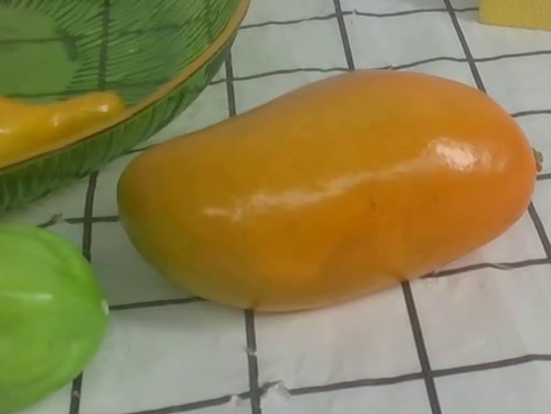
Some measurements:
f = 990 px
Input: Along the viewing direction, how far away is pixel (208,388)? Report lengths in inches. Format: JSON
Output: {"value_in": 10.8}
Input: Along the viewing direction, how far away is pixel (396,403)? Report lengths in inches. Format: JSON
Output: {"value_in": 10.4}
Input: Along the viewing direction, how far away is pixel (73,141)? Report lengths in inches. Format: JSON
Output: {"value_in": 12.4}
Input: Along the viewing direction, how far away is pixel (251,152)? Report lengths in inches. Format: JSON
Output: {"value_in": 10.8}
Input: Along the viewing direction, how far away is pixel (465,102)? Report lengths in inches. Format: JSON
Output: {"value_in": 11.3}
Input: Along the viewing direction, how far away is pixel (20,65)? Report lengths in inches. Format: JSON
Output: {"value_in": 16.4}
